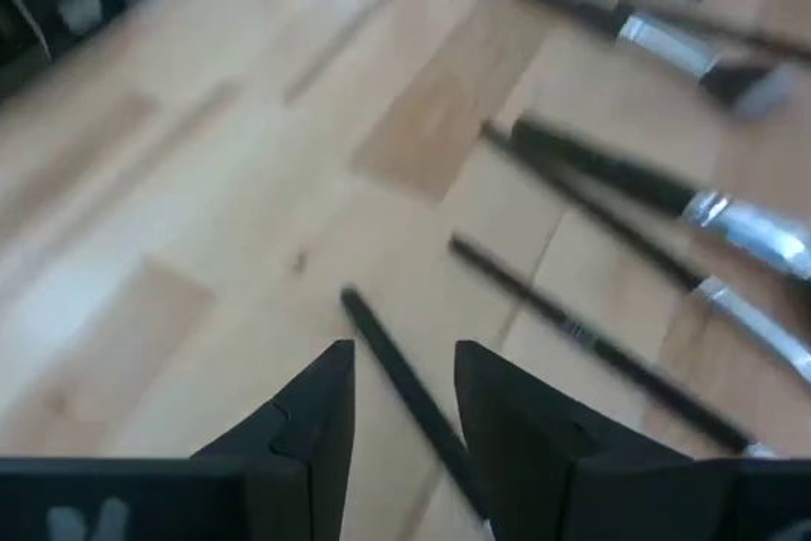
(1) Compute the left/right, up/down and forward/back components of the move to the thin dark makeup brush near (415, 397), in the hand frame.
[A] 7 millimeters right / 33 millimeters up / 30 millimeters forward
[B] 7 millimeters right / 33 millimeters down / 30 millimeters forward
Solution: B
(2) Compute the left/right, up/down and forward/back components of the move to the silver ferrule near (799, 250), in the hand frame.
[A] 134 millimeters left / 7 millimeters up / 55 millimeters forward
[B] 134 millimeters right / 7 millimeters up / 55 millimeters forward
Solution: B
(3) Could you tell me how far to the left or right the thinner brush near (699, 284) is from the fingers?
[A] 104 millimeters left
[B] 104 millimeters right
Solution: B
(4) How far in front of the end effector tip, along its axis, is the thinner brush near (699, 284)?
[A] 37 millimeters
[B] 55 millimeters
Solution: B
